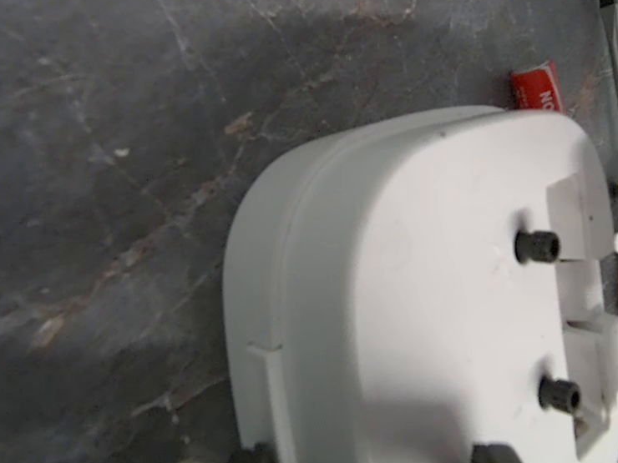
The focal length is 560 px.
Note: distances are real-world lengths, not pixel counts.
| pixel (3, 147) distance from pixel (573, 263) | 114 mm |
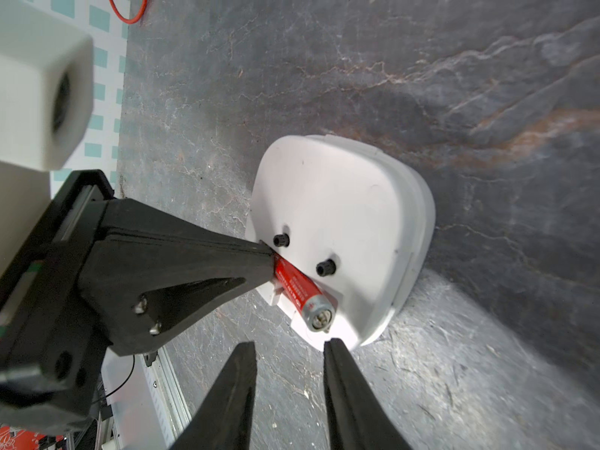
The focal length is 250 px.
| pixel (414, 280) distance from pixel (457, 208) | 36 mm |
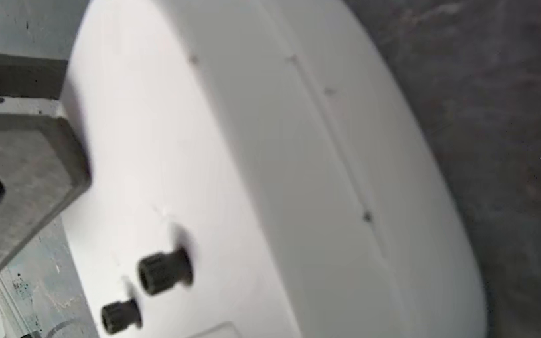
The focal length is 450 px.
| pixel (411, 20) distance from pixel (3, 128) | 81 mm |
